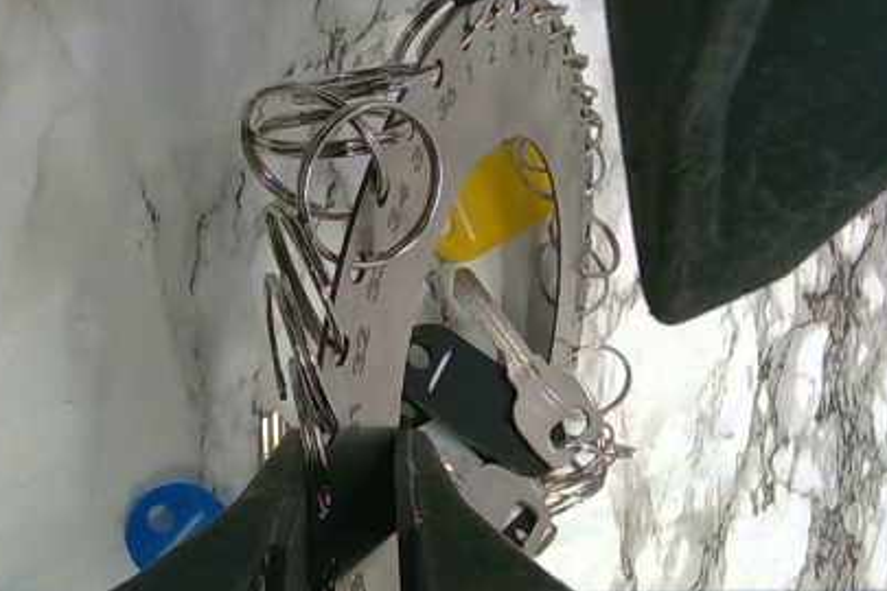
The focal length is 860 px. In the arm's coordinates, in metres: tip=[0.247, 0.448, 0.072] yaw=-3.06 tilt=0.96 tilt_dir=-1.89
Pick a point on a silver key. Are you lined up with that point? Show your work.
Silver key: at (555, 412)
Going straight down, the gripper lands at: (248, 417)
Offset right in the picture ≈ 0.067 m
Offset up in the picture ≈ -0.001 m
Picture right, in the arm's axes = (cos(yaw), sin(yaw)) = (cos(-3.06), sin(-3.06)) = (-0.997, -0.082)
Picture up, in the arm's axes = (-sin(yaw), cos(yaw)) = (0.082, -0.997)
Move = offset right * picture right + offset up * picture up = 0.067 * (-0.997, -0.082) + (-0.001) * (0.082, -0.997) = (-0.067, -0.004) m
Target = tip + move = (0.247, 0.448) + (-0.067, -0.004) = (0.180, 0.444) m
Distance to move = sqrt((-0.067)^2 + (-0.004)^2) = 0.067 m
Lined up (within 0.02 m)? 0.067 >= 0.02, so no
